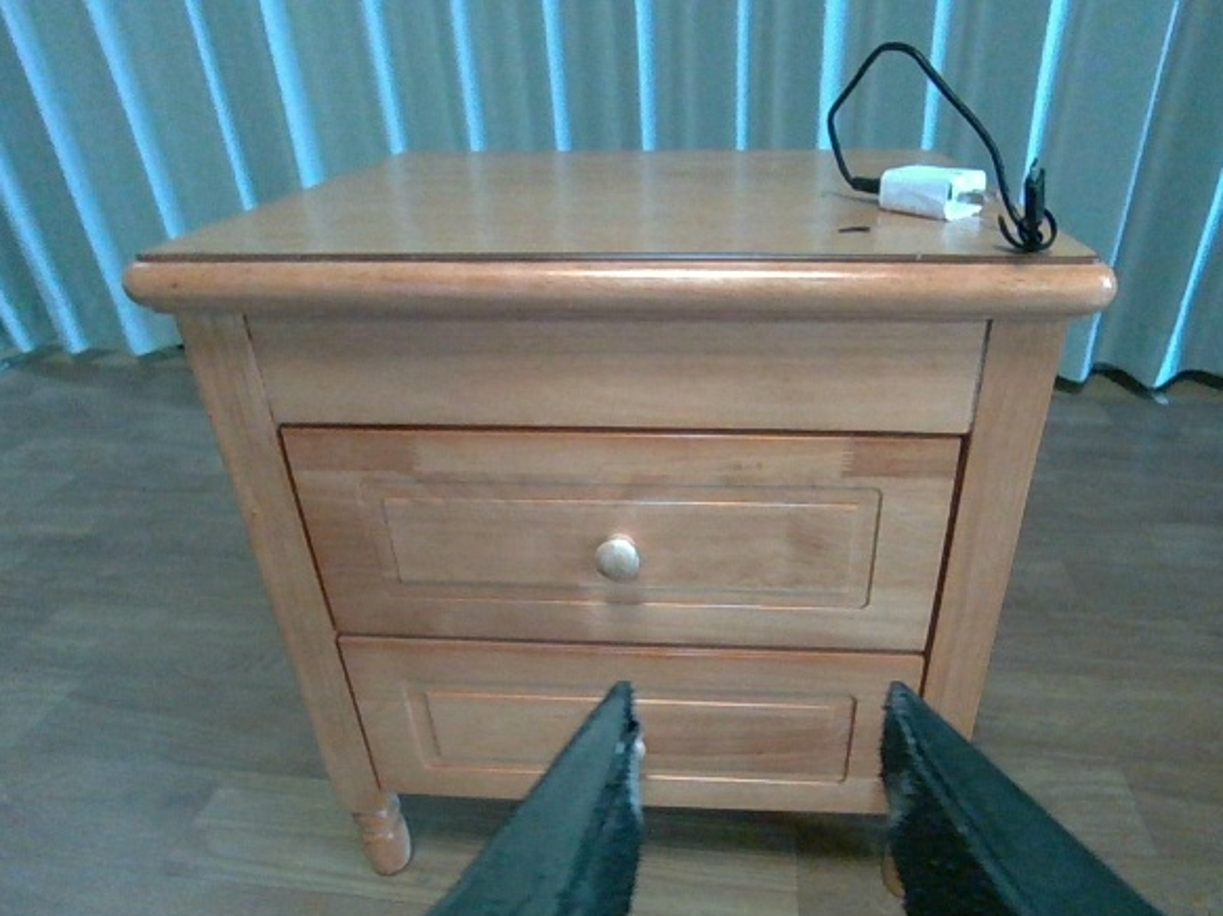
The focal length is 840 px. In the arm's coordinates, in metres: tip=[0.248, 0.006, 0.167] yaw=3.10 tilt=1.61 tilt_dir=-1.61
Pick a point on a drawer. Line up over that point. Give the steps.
Drawer: pixel (446, 534)
Going straight down, the gripper lands: below the image
Error right in the image ≈ -0.148 m
Error up in the image ≈ 0.347 m
Image right, in the arm's axes = (cos(yaw), sin(yaw)) = (cos(3.10), sin(3.10)) = (-0.999, 0.042)
Image up, in the arm's axes = (-sin(yaw), cos(yaw)) = (-0.042, -0.999)
Move = error right × image right + error up × image up = -0.148 × (-0.999, 0.042) + 0.347 × (-0.042, -0.999) = (0.133, -0.353) m
Target = tip + move = (0.248, 0.006) + (0.133, -0.353) = (0.381, -0.347) m
Distance to move = √(0.133² + (-0.353)²) = 0.377 m
Lined up before moving (within 0.02 m)? 0.377 ≥ 0.02, so no
